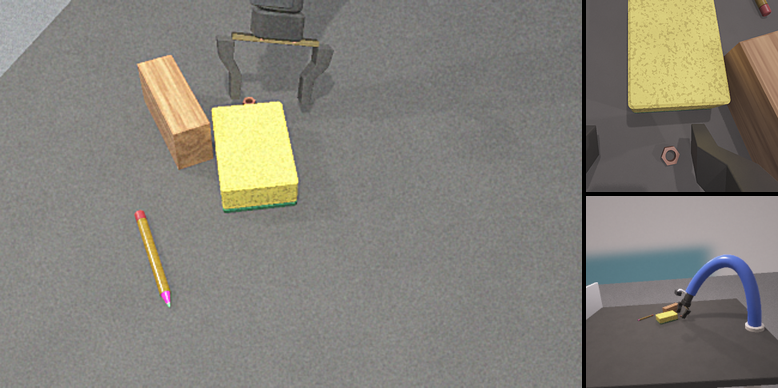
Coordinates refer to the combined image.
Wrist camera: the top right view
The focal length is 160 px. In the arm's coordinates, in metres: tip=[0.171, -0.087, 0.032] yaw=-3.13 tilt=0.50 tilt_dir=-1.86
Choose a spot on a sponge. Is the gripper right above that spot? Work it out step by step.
Sponge: at (674, 46)
Where the gripper would land: (644, 138)
Gap right in the picture ≈ 0.020 m
Gap up in the picture ≈ 0.068 m
Picture right, in the arm's axes = (cos(yaw), sin(yaw)) = (cos(-3.13), sin(-3.13)) = (-1.000, -0.012)
Picture up, in the arm's axes = (-sin(yaw), cos(yaw)) = (0.012, -1.000)
Move = gap right × picture right + gap up × picture up = 0.020 × (-1.000, -0.012) + 0.068 × (0.012, -1.000) = (-0.019, -0.068) m
Goal = tip + move = (0.171, -0.087) + (-0.019, -0.068) = (0.152, -0.155) m
Distance to move = √((-0.019)² + (-0.068)²) = 0.071 m
Lined up (within 0.02 m)? 0.071 ≥ 0.02, so no
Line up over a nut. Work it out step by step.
Nut: at (675, 157)
Where the gripper would land: (644, 138)
Gap right in the picture ≈ 0.025 m
Gap up in the picture ≈ -0.015 m
Picture right, in the arm's axes = (cos(yaw), sin(yaw)) = (cos(-3.13), sin(-3.13)) = (-1.000, -0.012)
Picture up, in the arm's axes = (-sin(yaw), cos(yaw)) = (0.012, -1.000)
Move = gap right × picture right + gap up × picture up = 0.025 × (-1.000, -0.012) + (-0.015) × (0.012, -1.000) = (-0.025, 0.015) m
Goal = tip + move = (0.171, -0.087) + (-0.025, 0.015) = (0.146, -0.072) m
Distance to move = √((-0.025)² + 0.015²) = 0.029 m
Already lined up (within 0.02 m)? 0.029 ≥ 0.02, so no
